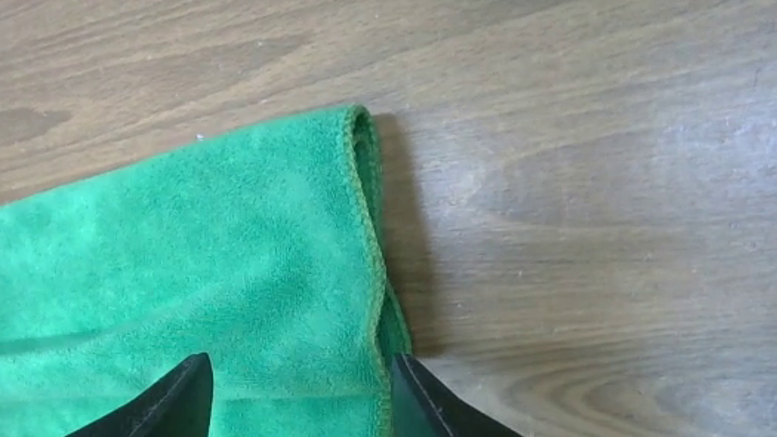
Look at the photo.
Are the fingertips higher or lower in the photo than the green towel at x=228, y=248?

Lower

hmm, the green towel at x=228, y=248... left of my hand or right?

Left

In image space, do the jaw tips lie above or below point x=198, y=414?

Above

